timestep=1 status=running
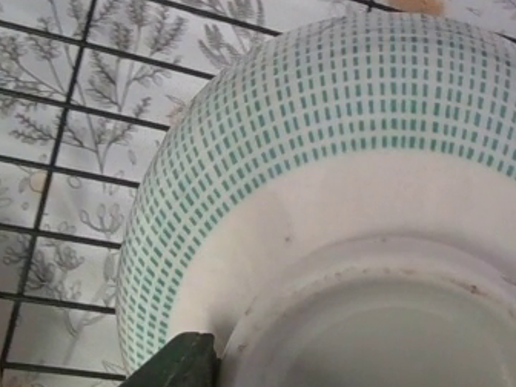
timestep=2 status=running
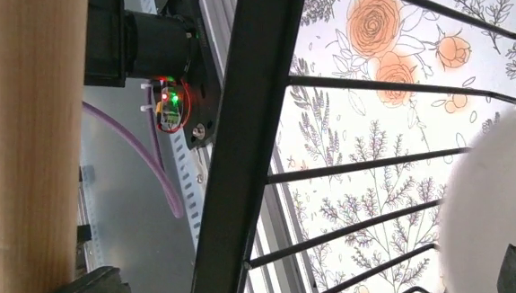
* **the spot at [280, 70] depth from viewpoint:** 3 inches
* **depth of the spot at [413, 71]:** 8 inches
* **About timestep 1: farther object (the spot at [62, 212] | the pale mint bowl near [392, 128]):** the spot at [62, 212]
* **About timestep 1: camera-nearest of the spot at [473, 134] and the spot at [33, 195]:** the spot at [473, 134]
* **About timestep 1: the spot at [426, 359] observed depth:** 3 inches
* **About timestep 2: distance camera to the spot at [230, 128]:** 4 inches
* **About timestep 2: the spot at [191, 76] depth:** 16 inches
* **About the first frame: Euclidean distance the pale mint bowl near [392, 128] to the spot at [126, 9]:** 9 inches
